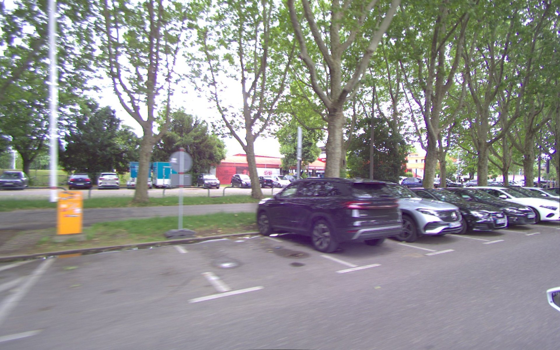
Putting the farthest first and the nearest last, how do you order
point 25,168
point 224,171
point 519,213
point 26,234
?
point 224,171, point 25,168, point 519,213, point 26,234

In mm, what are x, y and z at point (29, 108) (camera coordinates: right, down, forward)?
(-24609, -6374, 27977)

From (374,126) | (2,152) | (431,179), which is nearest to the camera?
(431,179)

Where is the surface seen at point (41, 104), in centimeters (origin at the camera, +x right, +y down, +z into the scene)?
(-2213, -643, 2639)

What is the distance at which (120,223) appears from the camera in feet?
31.2

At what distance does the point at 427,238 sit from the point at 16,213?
14.1 metres

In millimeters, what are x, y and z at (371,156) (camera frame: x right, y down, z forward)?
(7441, -1676, 24041)

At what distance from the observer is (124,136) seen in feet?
102

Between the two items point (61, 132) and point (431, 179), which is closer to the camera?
point (431, 179)

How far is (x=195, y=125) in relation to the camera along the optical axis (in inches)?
1447

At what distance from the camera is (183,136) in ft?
110

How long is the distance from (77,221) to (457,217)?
10.1 m

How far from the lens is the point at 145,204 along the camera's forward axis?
565 inches

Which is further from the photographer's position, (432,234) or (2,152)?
(2,152)

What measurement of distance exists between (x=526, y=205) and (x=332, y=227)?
8501 millimetres

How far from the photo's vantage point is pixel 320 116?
24.7m

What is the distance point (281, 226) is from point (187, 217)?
4.61 meters

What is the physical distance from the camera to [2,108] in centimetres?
2605

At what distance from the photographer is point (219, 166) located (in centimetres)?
4101

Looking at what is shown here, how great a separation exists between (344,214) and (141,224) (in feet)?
22.1

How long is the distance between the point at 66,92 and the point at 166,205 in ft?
31.4

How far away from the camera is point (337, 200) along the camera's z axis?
238 inches
